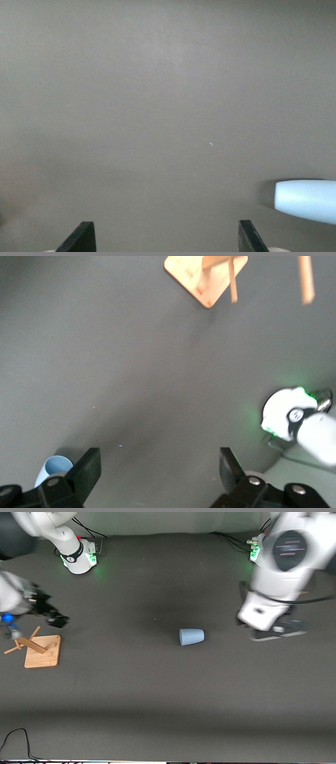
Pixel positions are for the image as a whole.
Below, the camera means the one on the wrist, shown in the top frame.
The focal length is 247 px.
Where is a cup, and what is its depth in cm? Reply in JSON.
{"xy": [310, 200], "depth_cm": 42.6}
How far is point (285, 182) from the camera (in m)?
0.47
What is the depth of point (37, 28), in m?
0.58
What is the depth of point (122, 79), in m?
0.55
